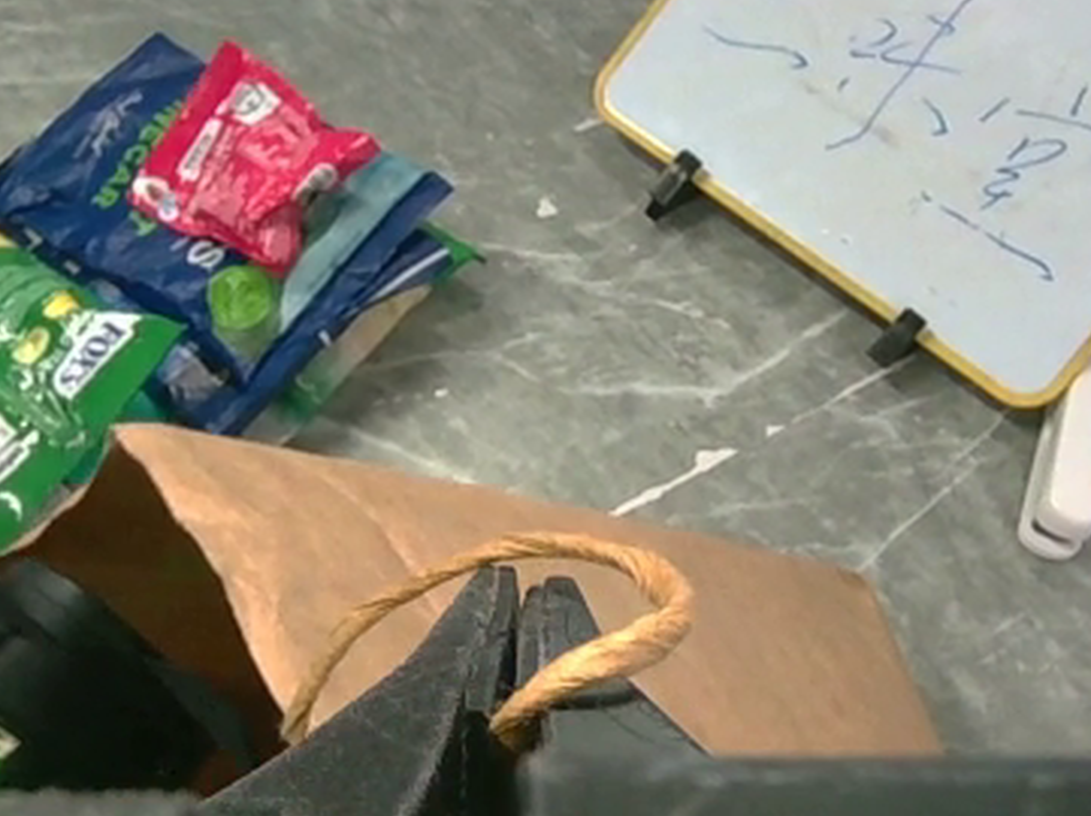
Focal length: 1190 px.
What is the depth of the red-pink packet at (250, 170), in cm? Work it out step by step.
Actual span ≈ 7.8 cm
Edges: (207, 237), (300, 96)
Apparent span = √((300 − 207)² + (237 − 96)²) = 169 px
Depth = focal length × actual span / apparent span = 1190 × 7.8 / 169 = 54.9 cm
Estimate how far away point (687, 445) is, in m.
0.58
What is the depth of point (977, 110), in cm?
59.8
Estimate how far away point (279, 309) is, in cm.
53.3
